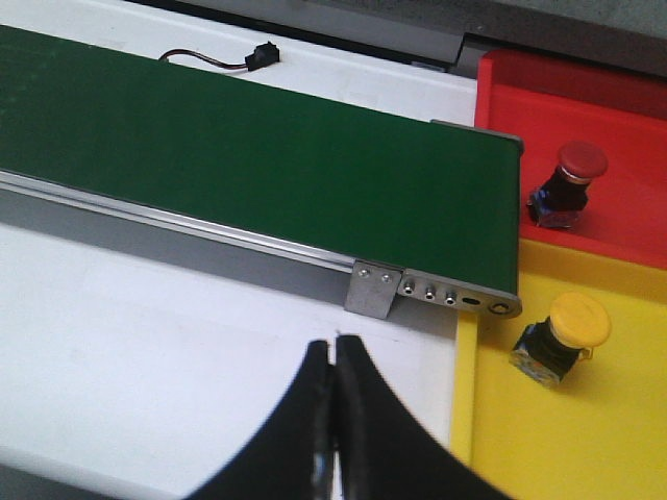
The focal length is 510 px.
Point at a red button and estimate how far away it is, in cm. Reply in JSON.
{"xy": [582, 158], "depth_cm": 40.0}
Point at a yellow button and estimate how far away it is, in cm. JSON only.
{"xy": [579, 320], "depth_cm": 31.8}
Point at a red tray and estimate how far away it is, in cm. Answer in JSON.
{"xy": [547, 101], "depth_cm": 56.0}
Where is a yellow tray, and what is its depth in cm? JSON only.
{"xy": [587, 438], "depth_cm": 35.3}
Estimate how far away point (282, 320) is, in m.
0.388
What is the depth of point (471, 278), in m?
0.339
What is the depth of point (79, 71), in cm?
42.4
